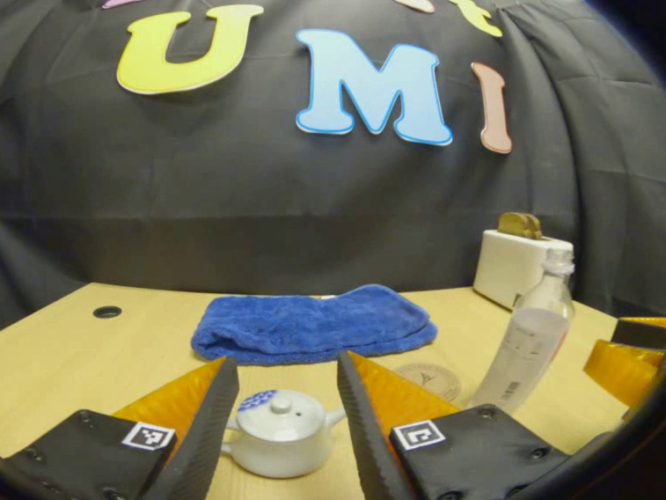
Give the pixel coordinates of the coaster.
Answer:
(429, 380)

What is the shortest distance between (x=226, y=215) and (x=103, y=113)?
1.322ft

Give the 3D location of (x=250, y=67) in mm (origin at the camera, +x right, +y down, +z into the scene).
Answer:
(-165, -461, 480)

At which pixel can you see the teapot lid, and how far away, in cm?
(282, 405), 16.7 cm

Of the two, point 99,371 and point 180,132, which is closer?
point 99,371

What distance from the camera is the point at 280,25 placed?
47.0 cm

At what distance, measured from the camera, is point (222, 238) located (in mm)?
539

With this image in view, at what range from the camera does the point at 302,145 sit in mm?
540

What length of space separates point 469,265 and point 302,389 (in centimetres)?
56.8

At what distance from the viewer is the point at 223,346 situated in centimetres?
34.0

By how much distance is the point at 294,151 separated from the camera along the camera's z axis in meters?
0.54

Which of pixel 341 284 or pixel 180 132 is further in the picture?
pixel 341 284

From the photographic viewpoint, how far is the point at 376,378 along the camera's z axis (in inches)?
4.67

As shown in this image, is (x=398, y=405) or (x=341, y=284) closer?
(x=398, y=405)

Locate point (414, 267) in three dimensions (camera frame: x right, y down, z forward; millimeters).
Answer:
(197, 47, 653)

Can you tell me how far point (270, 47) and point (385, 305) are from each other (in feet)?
2.22

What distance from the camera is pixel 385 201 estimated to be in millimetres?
602

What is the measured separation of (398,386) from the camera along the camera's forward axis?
11.0 centimetres

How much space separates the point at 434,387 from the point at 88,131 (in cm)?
81.8
